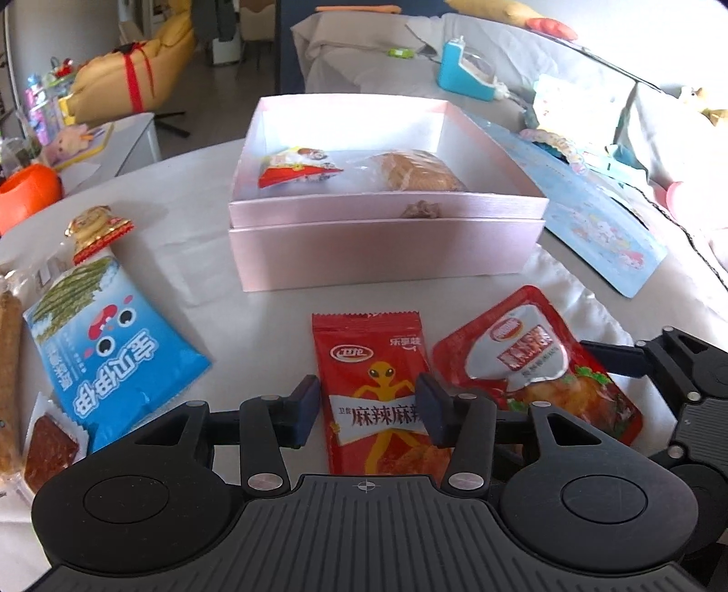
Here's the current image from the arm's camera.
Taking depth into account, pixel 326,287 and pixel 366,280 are 26 mm apart.
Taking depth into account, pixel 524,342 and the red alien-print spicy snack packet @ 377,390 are 91 mm apart.
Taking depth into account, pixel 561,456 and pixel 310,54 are 1653 mm apart.
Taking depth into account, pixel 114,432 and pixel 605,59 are 1283 mm apart.
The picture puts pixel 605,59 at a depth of 637 mm.
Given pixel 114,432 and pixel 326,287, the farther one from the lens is pixel 326,287.
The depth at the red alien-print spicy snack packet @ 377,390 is 147 mm.
